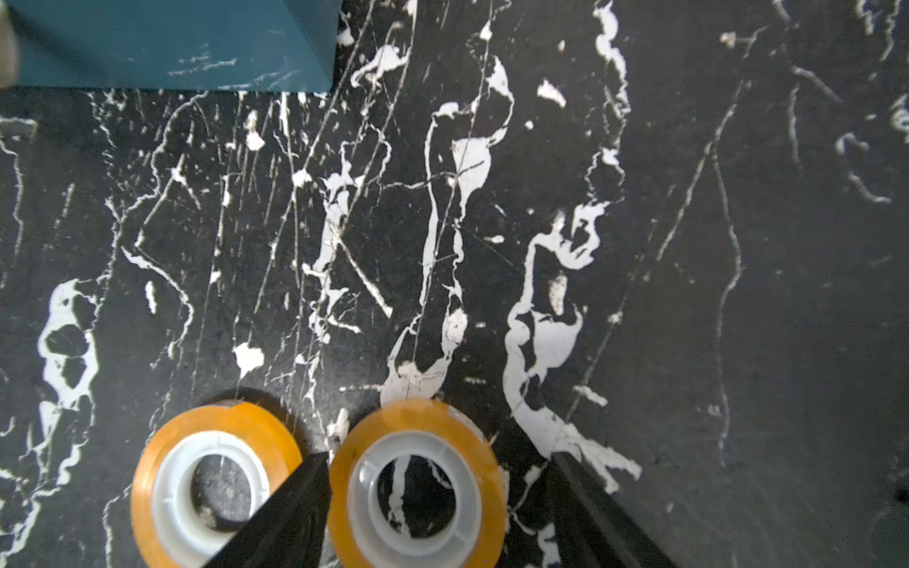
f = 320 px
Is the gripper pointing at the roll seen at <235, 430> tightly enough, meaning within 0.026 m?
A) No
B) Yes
A) No
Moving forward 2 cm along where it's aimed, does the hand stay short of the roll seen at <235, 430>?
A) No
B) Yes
A) No
